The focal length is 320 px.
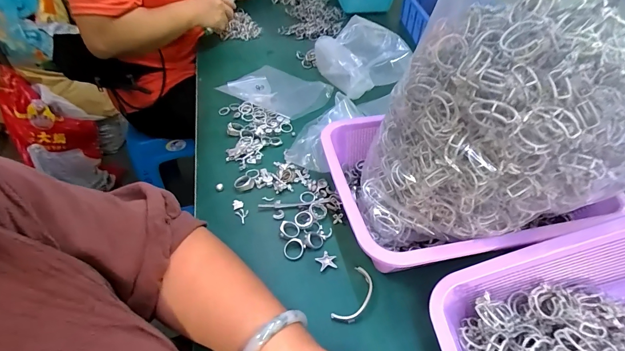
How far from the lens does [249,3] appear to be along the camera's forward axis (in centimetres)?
86.6

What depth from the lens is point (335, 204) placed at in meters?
0.428

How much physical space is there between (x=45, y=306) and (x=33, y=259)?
0.085 ft

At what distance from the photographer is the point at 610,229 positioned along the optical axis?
264 millimetres

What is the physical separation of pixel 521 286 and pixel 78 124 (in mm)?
1580

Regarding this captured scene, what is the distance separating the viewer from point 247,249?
15.05 inches

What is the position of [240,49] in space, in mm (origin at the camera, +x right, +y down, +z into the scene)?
(-176, -306, 771)

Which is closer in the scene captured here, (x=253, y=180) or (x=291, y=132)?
(x=253, y=180)

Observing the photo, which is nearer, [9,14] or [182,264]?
[182,264]

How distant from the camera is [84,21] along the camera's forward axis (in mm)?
582

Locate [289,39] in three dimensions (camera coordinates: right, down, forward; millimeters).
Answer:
(-61, -354, 820)

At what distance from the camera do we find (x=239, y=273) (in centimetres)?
29.4

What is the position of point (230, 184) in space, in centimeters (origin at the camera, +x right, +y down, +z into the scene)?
(-11.7, 1.3, 44.9)

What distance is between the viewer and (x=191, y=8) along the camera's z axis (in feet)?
2.249

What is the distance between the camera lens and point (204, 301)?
26.9 cm

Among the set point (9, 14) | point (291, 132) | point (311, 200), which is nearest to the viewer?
point (311, 200)

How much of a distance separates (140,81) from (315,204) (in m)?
0.598

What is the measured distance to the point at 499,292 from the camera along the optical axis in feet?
0.978

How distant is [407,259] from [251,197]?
0.230 m

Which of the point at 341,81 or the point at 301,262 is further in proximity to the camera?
the point at 341,81

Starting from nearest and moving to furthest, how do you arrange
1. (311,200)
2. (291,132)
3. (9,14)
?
1. (311,200)
2. (291,132)
3. (9,14)

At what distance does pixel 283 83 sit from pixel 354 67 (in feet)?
0.510

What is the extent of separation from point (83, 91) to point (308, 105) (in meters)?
1.206
